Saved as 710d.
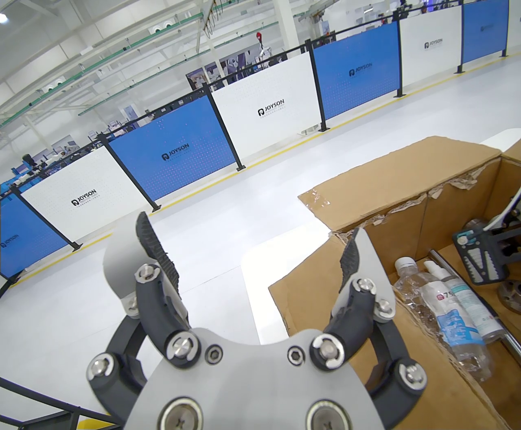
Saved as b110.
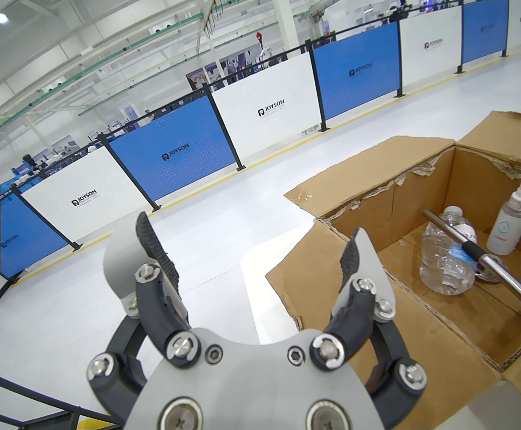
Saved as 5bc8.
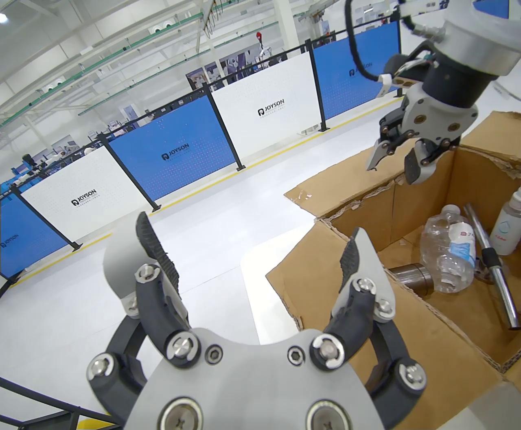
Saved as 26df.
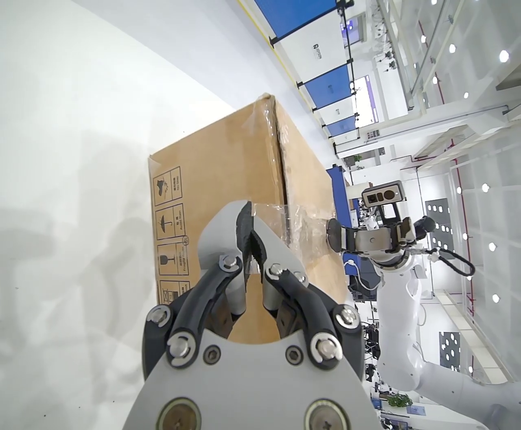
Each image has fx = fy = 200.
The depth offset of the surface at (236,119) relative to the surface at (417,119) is -4.9 metres.
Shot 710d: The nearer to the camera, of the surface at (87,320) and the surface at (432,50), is the surface at (87,320).
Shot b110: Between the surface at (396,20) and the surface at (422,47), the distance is 0.7 metres.
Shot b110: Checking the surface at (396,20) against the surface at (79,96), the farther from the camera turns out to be the surface at (79,96).
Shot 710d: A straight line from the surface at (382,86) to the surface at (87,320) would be 4.6 metres long.
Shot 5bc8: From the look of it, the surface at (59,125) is 7.0 metres from the camera.
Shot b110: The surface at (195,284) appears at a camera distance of 1.5 metres.
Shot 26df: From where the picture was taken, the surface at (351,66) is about 3.8 metres away.
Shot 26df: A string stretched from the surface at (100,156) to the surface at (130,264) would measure 0.1 metres.
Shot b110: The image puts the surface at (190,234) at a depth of 2.0 metres.
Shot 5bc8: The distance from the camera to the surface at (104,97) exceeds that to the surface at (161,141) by 4.7 metres.
